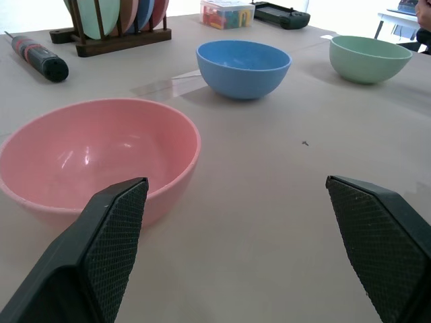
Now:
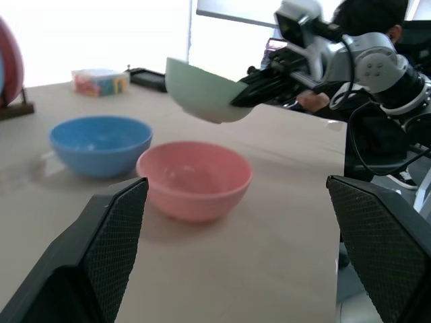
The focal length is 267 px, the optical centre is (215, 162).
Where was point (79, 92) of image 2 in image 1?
[206, 24]
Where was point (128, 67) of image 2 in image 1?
[252, 1]
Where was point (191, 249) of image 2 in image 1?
[324, 173]
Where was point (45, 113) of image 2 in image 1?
[179, 40]
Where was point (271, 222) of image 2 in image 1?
[413, 167]
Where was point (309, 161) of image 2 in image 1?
out of view
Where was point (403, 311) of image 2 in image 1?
on the gripper
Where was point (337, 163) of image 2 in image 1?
out of view
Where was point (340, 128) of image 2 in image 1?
out of view
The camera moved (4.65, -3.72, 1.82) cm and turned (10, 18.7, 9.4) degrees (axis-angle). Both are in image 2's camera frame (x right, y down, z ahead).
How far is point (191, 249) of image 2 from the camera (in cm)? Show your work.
In image 1: (324, 173)
Lens distortion: small
Corrected for the turn = (324, 173) rotated by (-10, -18.7, -9.4) degrees = (237, 208)
Shift in x = 237 − 191 = 46 px
Pixels from centre = 237 − 215 = 22 px
Depth = (focal length × move right − pixels from centre × move ahead) / shift = (267 × 4.65 − 22 × 1.82) / 46 = (1241.55 − 40.04) / 46 = 1201.51 / 46 = 26.1 cm
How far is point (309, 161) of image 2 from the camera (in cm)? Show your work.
In image 1: out of view, so can't triangulate
Estimated depth ≈ 47.9 cm
